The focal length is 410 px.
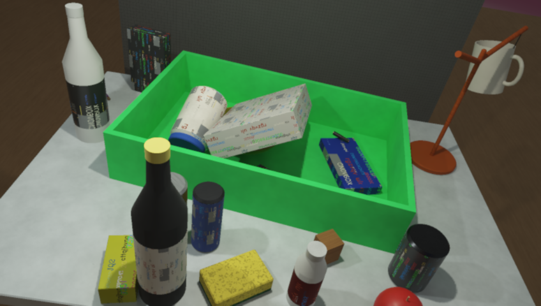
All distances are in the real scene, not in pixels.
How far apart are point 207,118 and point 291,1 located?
51.3 centimetres

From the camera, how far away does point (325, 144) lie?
1009 mm

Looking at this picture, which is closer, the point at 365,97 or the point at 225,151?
the point at 225,151

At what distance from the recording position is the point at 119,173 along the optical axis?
83.5 cm

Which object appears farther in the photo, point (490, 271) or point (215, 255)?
point (490, 271)

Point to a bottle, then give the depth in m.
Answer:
[307,275], 0.620 m

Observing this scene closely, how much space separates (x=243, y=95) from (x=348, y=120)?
0.294 meters

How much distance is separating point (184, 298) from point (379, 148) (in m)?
0.636

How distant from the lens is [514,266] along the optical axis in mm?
822

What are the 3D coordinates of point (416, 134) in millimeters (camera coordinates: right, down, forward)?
(413, -51, 1153)

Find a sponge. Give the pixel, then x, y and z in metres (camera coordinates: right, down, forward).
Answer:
(235, 280), at (-0.057, 0.209, 0.668)

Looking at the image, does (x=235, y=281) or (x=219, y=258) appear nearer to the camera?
(x=235, y=281)

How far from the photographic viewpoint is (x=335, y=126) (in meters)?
1.112

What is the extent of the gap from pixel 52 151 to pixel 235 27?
0.633 m

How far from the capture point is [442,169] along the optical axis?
1017mm

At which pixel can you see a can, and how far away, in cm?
[418,257], 68.1 cm

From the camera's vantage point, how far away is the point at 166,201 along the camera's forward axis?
1.720 ft

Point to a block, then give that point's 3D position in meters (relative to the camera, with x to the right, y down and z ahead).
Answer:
(331, 245), at (0.110, 0.166, 0.734)

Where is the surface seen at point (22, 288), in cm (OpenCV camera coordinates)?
(-38.9, 21.3, 64.0)

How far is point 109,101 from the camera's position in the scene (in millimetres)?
1068

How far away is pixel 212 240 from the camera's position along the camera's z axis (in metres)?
0.722
